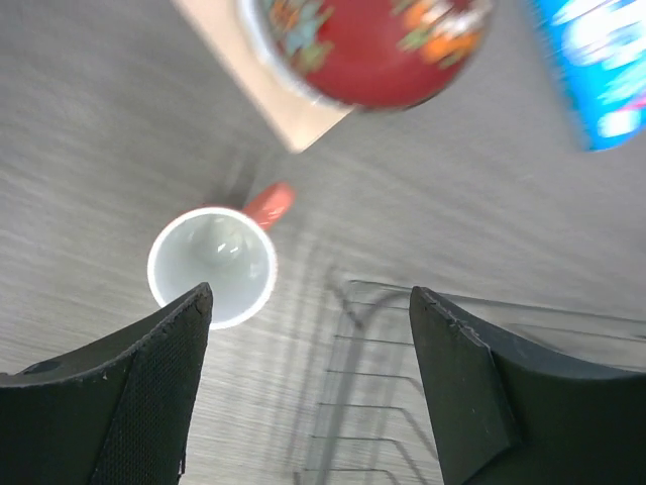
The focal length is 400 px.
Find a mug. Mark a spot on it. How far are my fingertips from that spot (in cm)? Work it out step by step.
Where the fingertips would meet: at (315, 293), depth ~ 14.9 cm
Mug: at (220, 247), depth ~ 30.1 cm
Ahead = object depth - fingertip depth = 30.1 - 14.9 = 15.2 cm
Right of the fingertips ~ -7.5 cm
Down from the fingertips ~ -1.6 cm
Straight-line distance = sqrt(ahead**2 + right**2 + down**2) = sqrt(15.2**2 + (-7.5)**2 + (-1.6)**2) = 17.0 cm
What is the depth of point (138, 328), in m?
0.10
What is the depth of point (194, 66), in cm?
27.4
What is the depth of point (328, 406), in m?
0.35
